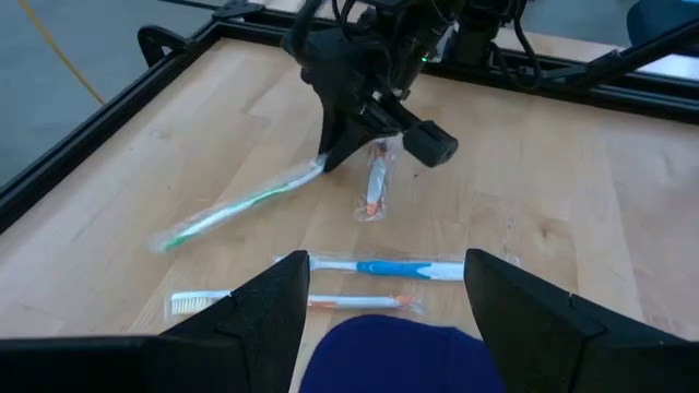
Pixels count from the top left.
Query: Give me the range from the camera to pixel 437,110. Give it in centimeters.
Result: about 43 cm
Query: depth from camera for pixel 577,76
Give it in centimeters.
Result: about 43 cm
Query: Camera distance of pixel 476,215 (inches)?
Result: about 13 in
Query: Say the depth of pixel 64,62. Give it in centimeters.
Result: about 201 cm
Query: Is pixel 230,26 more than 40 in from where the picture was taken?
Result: no
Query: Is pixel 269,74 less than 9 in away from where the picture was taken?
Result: no
